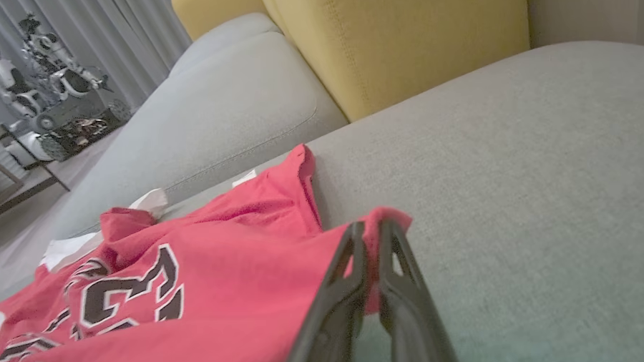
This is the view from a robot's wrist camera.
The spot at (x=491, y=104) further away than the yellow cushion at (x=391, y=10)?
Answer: No.
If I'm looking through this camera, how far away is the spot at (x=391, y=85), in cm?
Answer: 51.9 cm.
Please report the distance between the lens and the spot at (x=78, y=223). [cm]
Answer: 61.8 cm.
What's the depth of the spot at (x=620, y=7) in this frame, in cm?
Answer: 37.9 cm.
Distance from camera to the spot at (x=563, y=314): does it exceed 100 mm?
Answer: Yes.
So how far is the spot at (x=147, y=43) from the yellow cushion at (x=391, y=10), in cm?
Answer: 353.5 cm.
